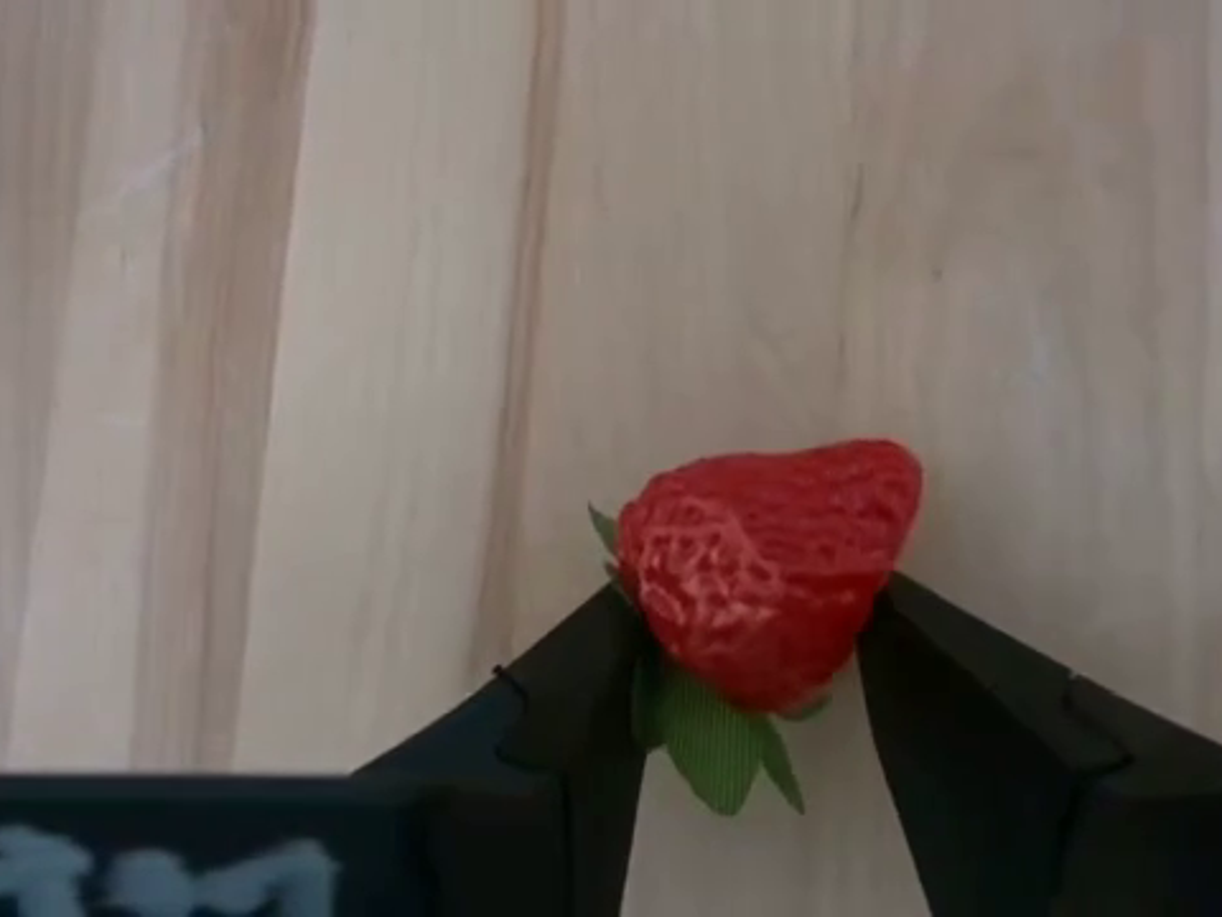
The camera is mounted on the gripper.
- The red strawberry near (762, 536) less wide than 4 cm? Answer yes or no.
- yes
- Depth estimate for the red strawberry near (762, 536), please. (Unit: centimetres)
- 8.9 cm
